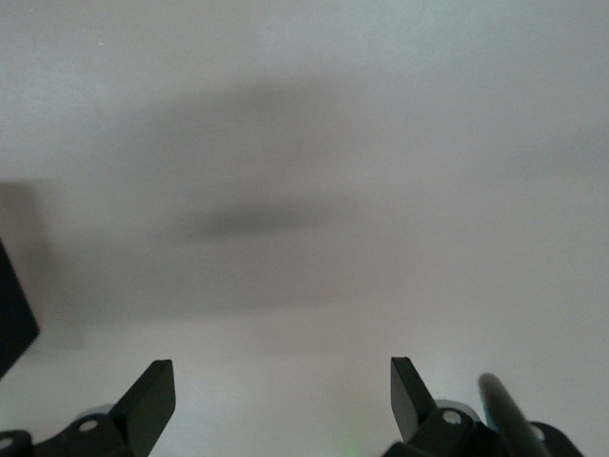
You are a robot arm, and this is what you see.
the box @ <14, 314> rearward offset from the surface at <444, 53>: 14.0 centimeters
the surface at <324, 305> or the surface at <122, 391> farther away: The surface at <122, 391>
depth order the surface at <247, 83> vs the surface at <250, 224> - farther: The surface at <250, 224>
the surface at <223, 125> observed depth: 37.6 centimeters
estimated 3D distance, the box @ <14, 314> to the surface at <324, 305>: 40.1 centimeters
